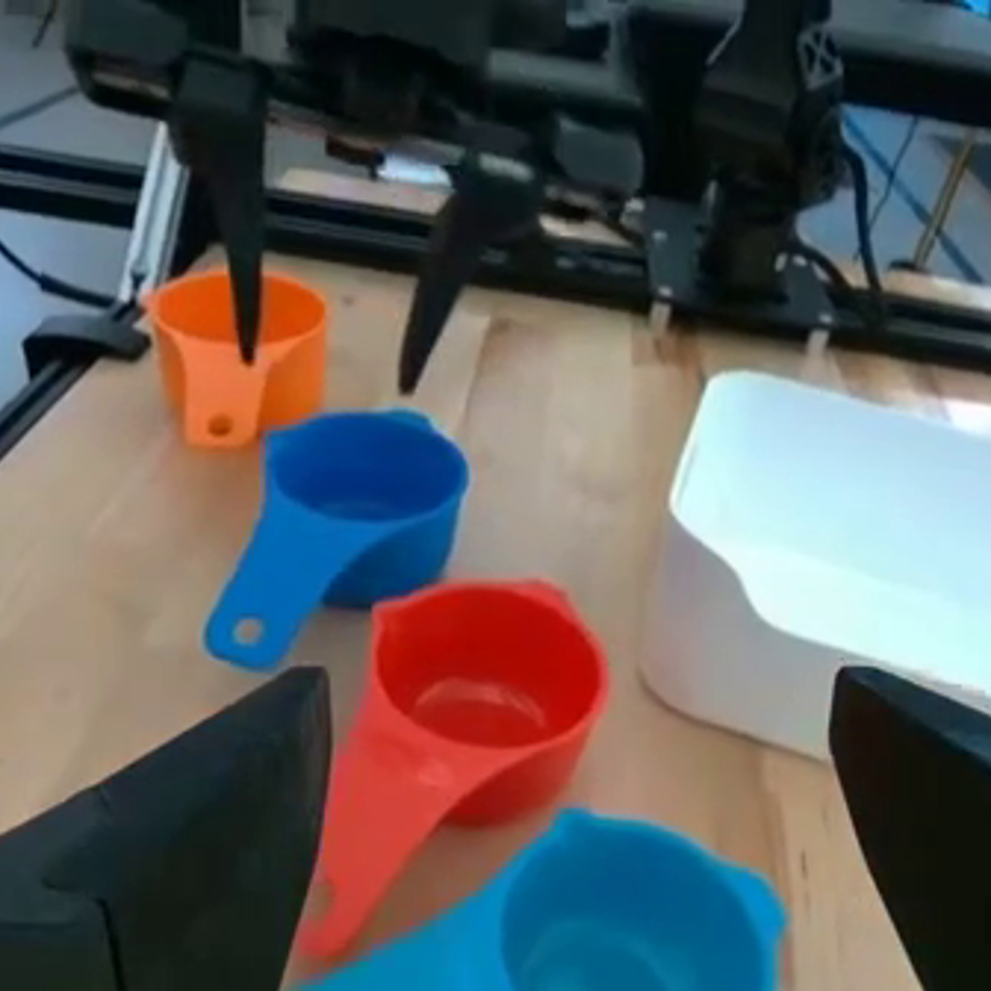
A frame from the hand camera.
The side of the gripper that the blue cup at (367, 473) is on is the left.
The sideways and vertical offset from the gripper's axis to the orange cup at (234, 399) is 136 mm to the left and 38 mm down.
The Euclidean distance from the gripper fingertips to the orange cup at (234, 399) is 360 mm.
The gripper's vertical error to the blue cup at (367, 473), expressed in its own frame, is 62 mm down.
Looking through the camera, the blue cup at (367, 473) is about 406 mm away.
